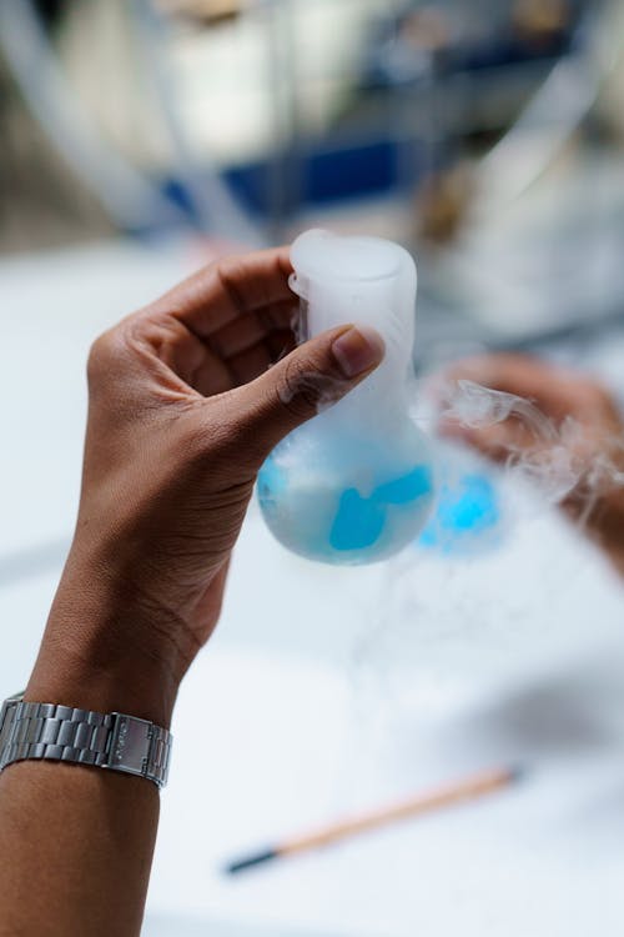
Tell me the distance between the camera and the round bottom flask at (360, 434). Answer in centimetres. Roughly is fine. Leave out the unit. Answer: 57
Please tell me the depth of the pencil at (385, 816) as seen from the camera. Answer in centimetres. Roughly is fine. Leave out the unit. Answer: 69
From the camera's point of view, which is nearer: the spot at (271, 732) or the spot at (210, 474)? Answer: spot at (210, 474)
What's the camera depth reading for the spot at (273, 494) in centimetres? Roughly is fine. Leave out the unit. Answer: 58
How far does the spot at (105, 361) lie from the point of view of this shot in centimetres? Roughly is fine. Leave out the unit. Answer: 60
